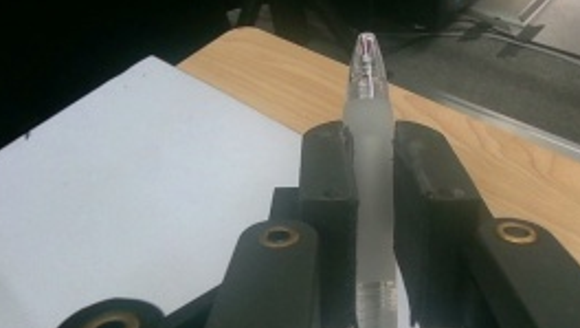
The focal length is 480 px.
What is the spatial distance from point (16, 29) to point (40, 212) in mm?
700

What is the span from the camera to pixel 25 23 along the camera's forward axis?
0.91m

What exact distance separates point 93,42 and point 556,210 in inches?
38.73

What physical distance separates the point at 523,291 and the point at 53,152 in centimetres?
38.0

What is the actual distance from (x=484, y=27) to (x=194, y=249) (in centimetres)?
146.3

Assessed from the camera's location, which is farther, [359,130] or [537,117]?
[537,117]

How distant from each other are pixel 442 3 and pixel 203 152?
1.20 metres

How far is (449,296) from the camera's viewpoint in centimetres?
7.9

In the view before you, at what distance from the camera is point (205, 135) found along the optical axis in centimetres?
35.9

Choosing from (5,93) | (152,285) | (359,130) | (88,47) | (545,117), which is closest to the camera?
(359,130)

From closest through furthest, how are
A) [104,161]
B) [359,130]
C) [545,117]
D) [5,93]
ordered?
[359,130] < [104,161] < [5,93] < [545,117]

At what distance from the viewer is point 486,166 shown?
0.32 metres

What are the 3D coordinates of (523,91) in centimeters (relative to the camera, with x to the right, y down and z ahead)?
(65.7, -20.4, 128.2)

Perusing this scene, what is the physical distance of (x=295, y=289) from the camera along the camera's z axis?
6.3 cm

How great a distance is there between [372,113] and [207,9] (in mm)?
1264

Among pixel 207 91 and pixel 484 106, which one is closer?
pixel 207 91

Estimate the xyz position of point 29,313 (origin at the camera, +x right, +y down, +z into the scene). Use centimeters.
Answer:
(-14.9, 8.6, 28.8)

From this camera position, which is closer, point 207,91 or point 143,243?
point 143,243

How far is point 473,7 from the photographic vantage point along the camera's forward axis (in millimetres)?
1580

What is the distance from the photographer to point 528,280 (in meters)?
0.06

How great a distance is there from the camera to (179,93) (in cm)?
39.5

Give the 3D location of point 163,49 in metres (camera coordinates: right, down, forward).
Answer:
(-0.304, -0.279, 1.201)

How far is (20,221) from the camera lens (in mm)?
338
